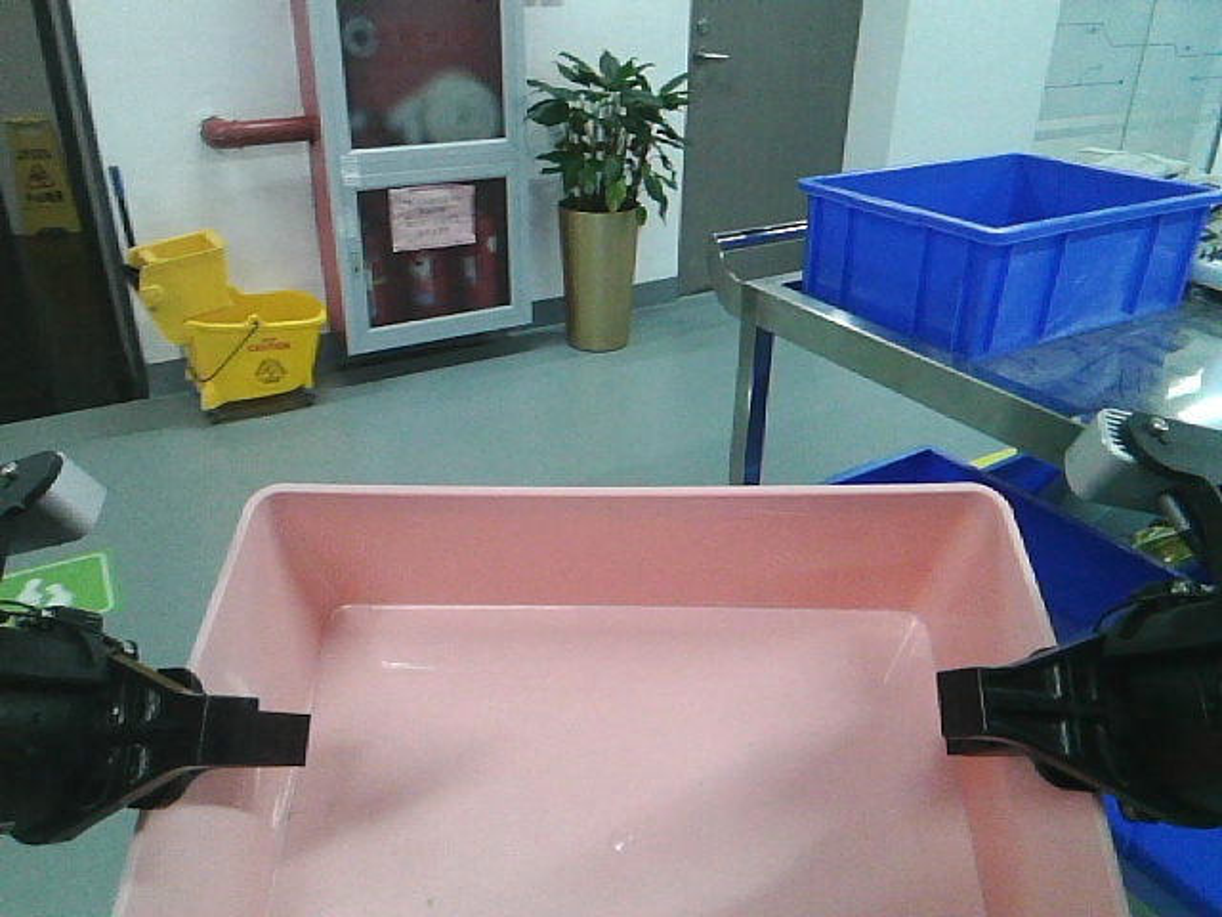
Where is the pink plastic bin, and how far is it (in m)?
(516, 700), 0.448 m
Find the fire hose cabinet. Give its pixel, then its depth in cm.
(430, 144), 311.7 cm
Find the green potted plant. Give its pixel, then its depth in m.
(611, 159), 3.283 m
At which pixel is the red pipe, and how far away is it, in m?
(220, 132), 3.018 m
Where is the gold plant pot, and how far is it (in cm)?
(598, 247), 331.9 cm
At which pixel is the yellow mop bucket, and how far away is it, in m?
(247, 352), 3.054 m
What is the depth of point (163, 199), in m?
3.045
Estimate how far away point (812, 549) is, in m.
0.427
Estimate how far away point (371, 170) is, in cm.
305.6
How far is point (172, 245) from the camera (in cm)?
293.4
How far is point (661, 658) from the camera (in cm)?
45.9
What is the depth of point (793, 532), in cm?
41.7
